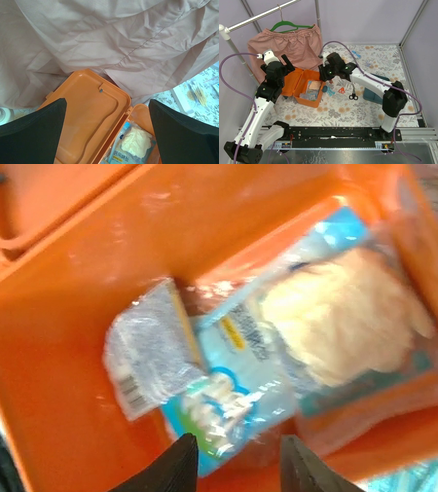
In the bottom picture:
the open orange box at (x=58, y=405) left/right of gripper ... left
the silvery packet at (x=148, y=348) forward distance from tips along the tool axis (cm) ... 12.6
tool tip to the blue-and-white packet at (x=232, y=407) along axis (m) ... 0.094
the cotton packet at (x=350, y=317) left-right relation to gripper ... right
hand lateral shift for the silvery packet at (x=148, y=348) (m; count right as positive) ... -0.060
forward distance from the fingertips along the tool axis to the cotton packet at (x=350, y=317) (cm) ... 11.8
